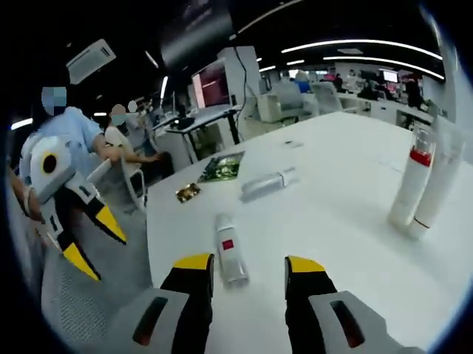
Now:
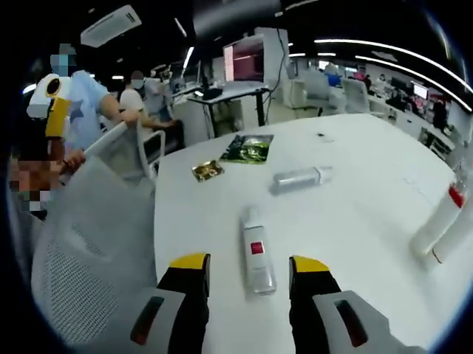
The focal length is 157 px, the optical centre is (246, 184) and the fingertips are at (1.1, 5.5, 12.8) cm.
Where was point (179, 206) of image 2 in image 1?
[166, 225]
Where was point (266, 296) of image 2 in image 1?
[239, 284]
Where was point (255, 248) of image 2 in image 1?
[226, 245]
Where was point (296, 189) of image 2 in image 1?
[264, 194]
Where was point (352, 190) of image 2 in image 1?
[319, 184]
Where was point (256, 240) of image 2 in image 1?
[227, 238]
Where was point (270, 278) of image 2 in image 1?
[241, 267]
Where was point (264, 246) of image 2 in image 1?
[234, 242]
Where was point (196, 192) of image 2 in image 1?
[179, 212]
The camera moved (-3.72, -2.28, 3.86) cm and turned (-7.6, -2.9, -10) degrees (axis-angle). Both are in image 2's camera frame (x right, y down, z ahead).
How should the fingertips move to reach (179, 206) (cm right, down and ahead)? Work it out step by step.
Same point in image 1: (166, 225)
Lens distortion: too large to triangulate
Depth ≈ 26.6 cm
Right of the camera ≈ -12.3 cm
Down from the camera ≈ 4.0 cm
Offset = (right, down, depth) − fingertips = (-12.3, 4.0, 26.6) − (1.1, 5.5, 12.8) = (-13.4, -1.5, 13.8) cm
Would the fingertips close on that exact spot? no
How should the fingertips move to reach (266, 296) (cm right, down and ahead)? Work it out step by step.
Same point in image 1: (239, 284)
Lens distortion: too large to triangulate
Depth ≈ 14.3 cm
Right of the camera ≈ 2.3 cm
Down from the camera ≈ 12.7 cm
Offset = (right, down, depth) − fingertips = (2.3, 12.7, 14.3) − (1.1, 5.5, 12.8) = (1.2, 7.2, 1.5) cm
Would the fingertips close on that exact spot? no
